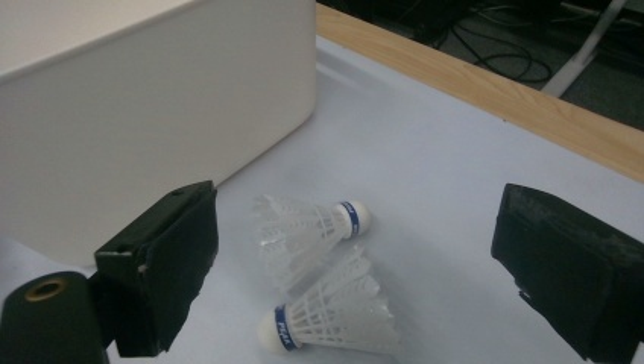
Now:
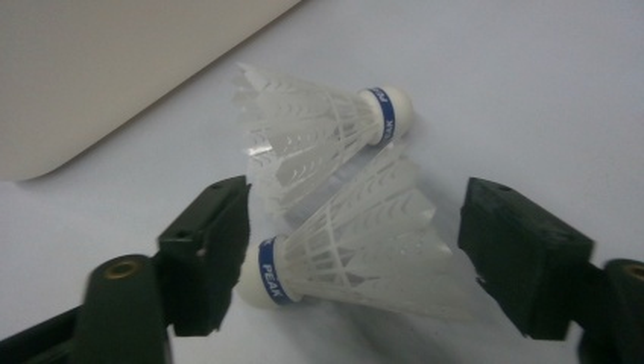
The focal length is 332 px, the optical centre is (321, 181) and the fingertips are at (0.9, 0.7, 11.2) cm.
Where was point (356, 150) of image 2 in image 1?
[334, 243]
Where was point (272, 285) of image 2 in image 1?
[284, 336]
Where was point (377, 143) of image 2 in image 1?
[348, 238]
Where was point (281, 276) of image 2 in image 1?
[290, 330]
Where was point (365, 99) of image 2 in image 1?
[339, 210]
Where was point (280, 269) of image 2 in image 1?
[289, 325]
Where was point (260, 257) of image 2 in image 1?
[276, 317]
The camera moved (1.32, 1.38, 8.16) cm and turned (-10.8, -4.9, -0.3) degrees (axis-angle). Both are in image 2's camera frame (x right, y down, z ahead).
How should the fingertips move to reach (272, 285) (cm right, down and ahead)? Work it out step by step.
Same point in image 1: (284, 336)
Lens distortion: small
Corrected for the turn = (284, 336) rotated by (10.8, 4.9, 0.3) degrees = (313, 264)
Parallax in x = 313 - 272 = 41 px
Pixels from centre = 313 - 321 = -8 px
Depth = (focal length · move right - pixels from centre · move ahead) / parallax = (332 · 1.32 - (-8) · 8.16) / 41 = (438.24 - (-65.28)) / 41 = 503.52 / 41 = 12.3 cm
Right of the camera = (x - centre x) · depth / focal length = (272 - 321) · 12.3 / 332 = -1.8 cm
Down from the camera = (y - centre y) · depth / focal length = (285 - 181) · 12.3 / 332 = 3.9 cm
From the fingertips = (right, down, depth) - fingertips = (-1.8, 3.9, 12.3) - (0.9, 0.7, 11.2) = (-2.7, 3.2, 1.1) cm
If I closed now, would that point be between the fingertips? no
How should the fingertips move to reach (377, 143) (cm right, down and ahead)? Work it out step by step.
Same point in image 1: (348, 238)
Lens distortion: small
Corrected for the turn = (348, 238) rotated by (10.8, 4.9, 0.3) degrees = (376, 175)
Parallax in y = 175 - 143 = 32 px
Pixels from centre = 175 - 181 = -6 px
Depth = (focal length · move down - pixels from centre · move ahead) / parallax = (332 · 1.38 - (-6) · 8.16) / 32 = (458.16 - (-48.96)) / 32 = 507.12 / 32 = 15.8 cm
Right of the camera = (x - centre x) · depth / focal length = (377 - 321) · 15.8 / 332 = 2.7 cm
Down from the camera = (y - centre y) · depth / focal length = (143 - 181) · 15.8 / 332 = -1.8 cm
From the fingertips = (right, down, depth) - fingertips = (2.7, -1.8, 15.8) - (0.9, 0.7, 11.2) = (1.8, -2.5, 4.6) cm
If I closed now, would that point be between the fingertips? no
